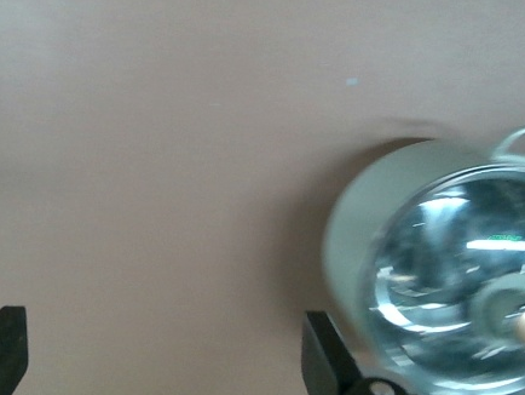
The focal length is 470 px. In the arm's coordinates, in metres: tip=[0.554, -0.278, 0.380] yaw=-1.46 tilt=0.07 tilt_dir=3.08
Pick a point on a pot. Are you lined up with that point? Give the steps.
Pot: at (348, 239)
Where the gripper would land: (190, 159)
Error right in the image ~ 0.162 m
Error up in the image ~ -0.072 m
Image right, in the arm's axes = (cos(yaw), sin(yaw)) = (cos(-1.46), sin(-1.46)) = (0.111, -0.994)
Image up, in the arm's axes = (-sin(yaw), cos(yaw)) = (0.994, 0.111)
Move = error right * image right + error up * image up = 0.162 * (0.111, -0.994) + (-0.072) * (0.994, 0.111) = (-0.054, -0.169) m
New position = tip + move = (0.554, -0.278) + (-0.054, -0.169) = (0.500, -0.447) m
Distance to move = sqrt((-0.054)**2 + (-0.169)**2) = 0.177 m
Lined up (within 0.02 m)? 0.177 >= 0.02, so no
